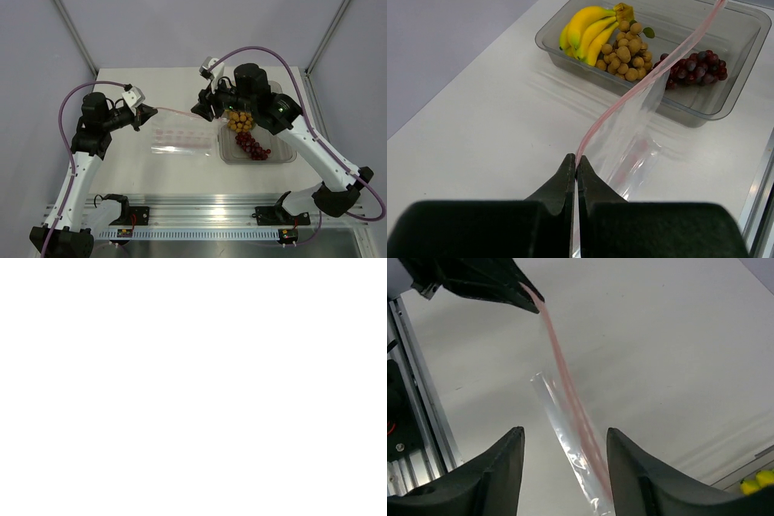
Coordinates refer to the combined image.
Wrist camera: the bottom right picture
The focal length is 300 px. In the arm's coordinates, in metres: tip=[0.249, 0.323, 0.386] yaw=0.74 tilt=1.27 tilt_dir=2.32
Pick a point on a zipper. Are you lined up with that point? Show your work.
Zipper: at (559, 364)
Going straight down, the gripper lands at: (577, 495)
Offset right in the picture: about -0.029 m
Offset up in the picture: about 0.239 m
Picture right, in the arm's axes = (cos(yaw), sin(yaw)) = (cos(0.74), sin(0.74)) = (0.738, 0.674)
Picture up, in the arm's axes = (-sin(yaw), cos(yaw)) = (-0.674, 0.738)
Move = offset right * picture right + offset up * picture up = -0.029 * (0.738, 0.674) + 0.239 * (-0.674, 0.738) = (-0.182, 0.157) m
Goal = tip + move = (0.249, 0.323) + (-0.182, 0.157) = (0.067, 0.480) m
Distance to move = sqrt((-0.182)^2 + 0.157^2) = 0.240 m
Lined up (within 0.02 m)? 0.240 >= 0.02, so no
